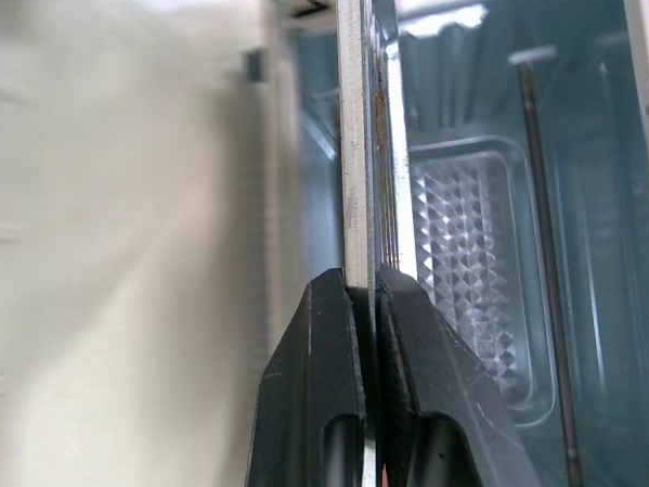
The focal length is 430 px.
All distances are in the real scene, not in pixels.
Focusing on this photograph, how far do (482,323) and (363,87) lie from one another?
30.5cm

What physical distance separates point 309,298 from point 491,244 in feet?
1.01

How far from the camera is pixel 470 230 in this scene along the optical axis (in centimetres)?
35.6

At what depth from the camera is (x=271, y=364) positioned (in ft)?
0.21

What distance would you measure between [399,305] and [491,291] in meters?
0.30

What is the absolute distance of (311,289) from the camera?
77mm

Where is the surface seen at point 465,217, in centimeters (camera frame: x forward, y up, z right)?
(35.9, 2.2, 11.7)

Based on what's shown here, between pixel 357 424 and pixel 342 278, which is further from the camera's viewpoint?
pixel 342 278

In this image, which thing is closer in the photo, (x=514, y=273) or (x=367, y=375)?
(x=367, y=375)

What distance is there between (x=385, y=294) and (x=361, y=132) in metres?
0.03

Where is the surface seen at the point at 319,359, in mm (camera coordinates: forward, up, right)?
(63, -17, -1)

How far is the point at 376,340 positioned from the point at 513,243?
0.997 ft

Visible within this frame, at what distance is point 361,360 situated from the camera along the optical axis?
7.3 centimetres

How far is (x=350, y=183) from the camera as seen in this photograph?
7.9 cm

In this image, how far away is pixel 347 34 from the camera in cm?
8.2

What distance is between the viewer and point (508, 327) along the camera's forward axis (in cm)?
33.6

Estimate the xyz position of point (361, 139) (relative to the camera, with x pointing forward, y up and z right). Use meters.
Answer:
(0.080, 0.019, 0.007)

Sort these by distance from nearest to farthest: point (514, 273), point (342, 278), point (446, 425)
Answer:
point (446, 425) < point (342, 278) < point (514, 273)

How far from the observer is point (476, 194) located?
1.174ft

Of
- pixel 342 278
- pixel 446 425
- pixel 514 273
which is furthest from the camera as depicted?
pixel 514 273

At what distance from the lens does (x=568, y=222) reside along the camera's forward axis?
316 mm

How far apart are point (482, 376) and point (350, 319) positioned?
0.02m

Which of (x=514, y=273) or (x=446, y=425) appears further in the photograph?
(x=514, y=273)
